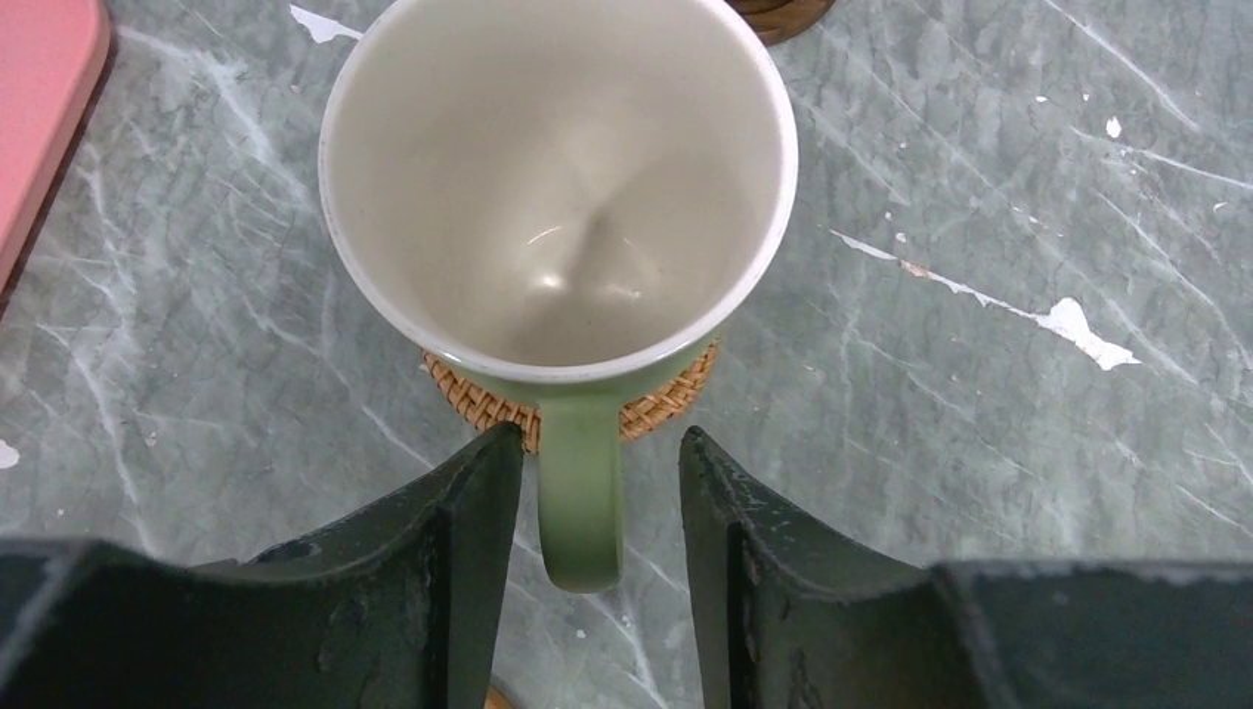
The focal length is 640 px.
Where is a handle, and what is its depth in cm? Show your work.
Pixel: (581, 466)
Endpoints: (539, 495), (620, 493)
Span in pixels = √((620 - 539)² + (495 - 493)²) = 81 px
True span ≈ 1.5 cm
Distance = focal length × true span / span in pixels = 640 × 1.5 / 81 = 11.9 cm
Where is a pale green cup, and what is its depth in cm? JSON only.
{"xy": [559, 144], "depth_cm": 15.4}
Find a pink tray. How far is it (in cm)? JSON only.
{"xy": [53, 30], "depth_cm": 22.2}
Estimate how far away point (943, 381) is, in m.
0.215
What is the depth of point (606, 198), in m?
0.170
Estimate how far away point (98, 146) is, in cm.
21.9
